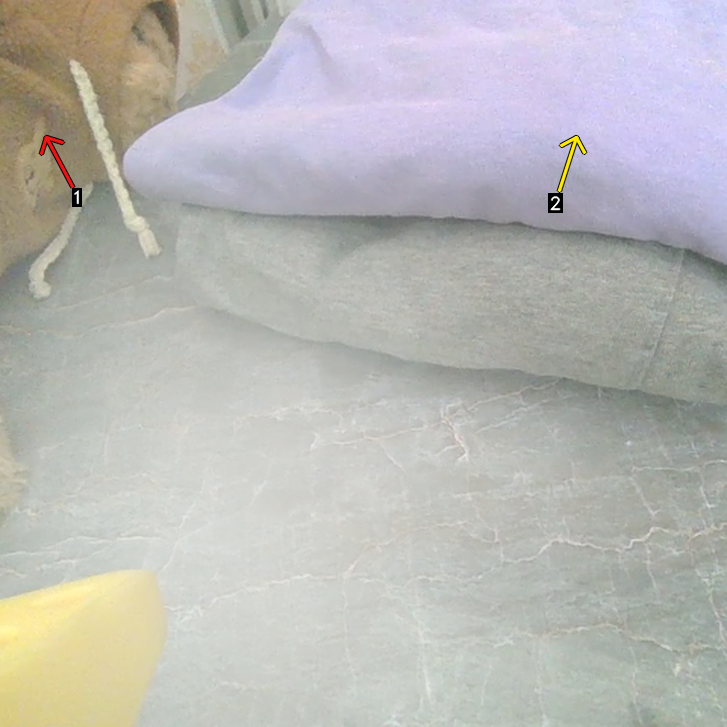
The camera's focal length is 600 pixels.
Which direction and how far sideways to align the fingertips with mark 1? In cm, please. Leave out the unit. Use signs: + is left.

+16.3

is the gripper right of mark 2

No.

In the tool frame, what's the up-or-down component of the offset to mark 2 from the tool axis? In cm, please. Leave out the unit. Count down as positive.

-5.8

